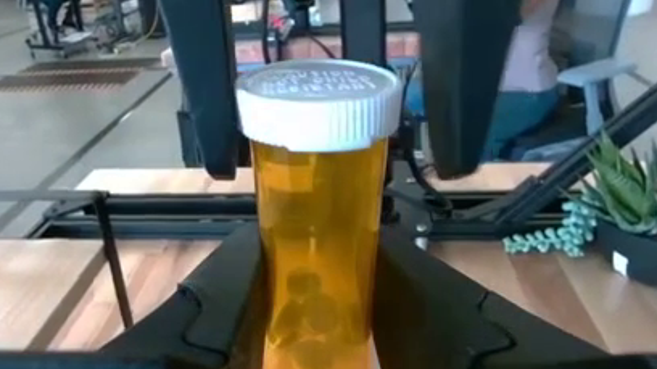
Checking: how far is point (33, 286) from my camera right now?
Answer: Roughly 27.0 cm from the viewpoint.
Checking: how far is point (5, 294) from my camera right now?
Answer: Roughly 26.4 cm from the viewpoint.
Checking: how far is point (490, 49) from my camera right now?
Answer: Roughly 9.2 cm from the viewpoint.
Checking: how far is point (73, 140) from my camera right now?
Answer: Roughly 310.0 cm from the viewpoint.
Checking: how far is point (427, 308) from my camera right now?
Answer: Roughly 7.5 cm from the viewpoint.
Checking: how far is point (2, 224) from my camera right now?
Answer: Roughly 223.0 cm from the viewpoint.
